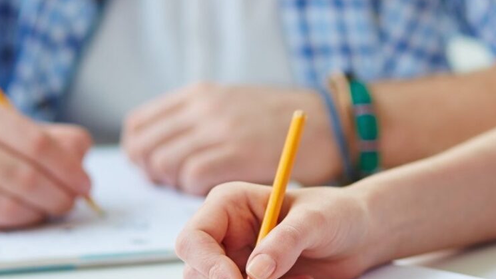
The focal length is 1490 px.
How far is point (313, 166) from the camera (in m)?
1.077
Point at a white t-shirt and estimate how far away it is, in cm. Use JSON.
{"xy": [183, 10], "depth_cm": 139.1}
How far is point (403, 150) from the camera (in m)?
1.138
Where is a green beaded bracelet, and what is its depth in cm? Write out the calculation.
Position in the image: (364, 128)
Endpoints: (356, 78), (371, 172)
Apparent span = sqrt((371 - 356)^2 + (172 - 78)^2) = 95 px
Physical span ≈ 7.2 cm
Depth = focal length * physical span / apparent span = 1490 * 7.2 / 95 = 112.9 cm
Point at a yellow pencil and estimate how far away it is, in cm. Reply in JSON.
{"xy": [273, 205], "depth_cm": 73.9}
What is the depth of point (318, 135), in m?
1.089
